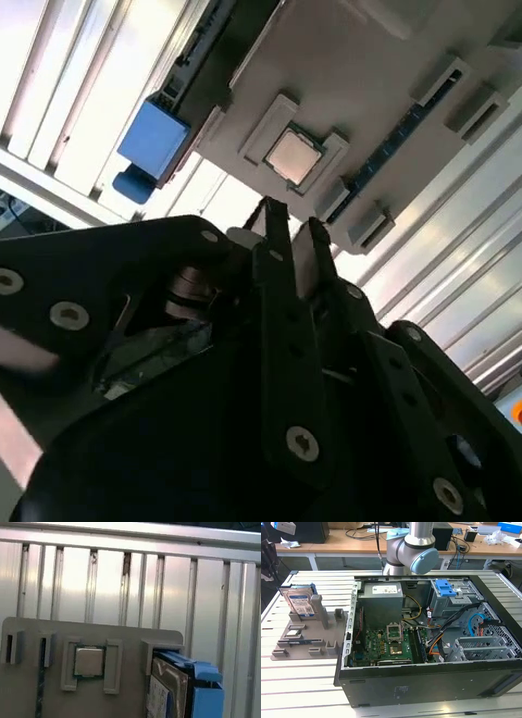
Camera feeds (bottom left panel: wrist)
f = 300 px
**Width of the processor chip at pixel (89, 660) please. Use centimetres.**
3.1 cm

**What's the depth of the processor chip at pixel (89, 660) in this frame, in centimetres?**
33.6 cm

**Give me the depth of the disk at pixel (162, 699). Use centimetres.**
25.8 cm

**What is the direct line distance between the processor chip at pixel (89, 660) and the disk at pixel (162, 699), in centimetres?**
10.6 cm

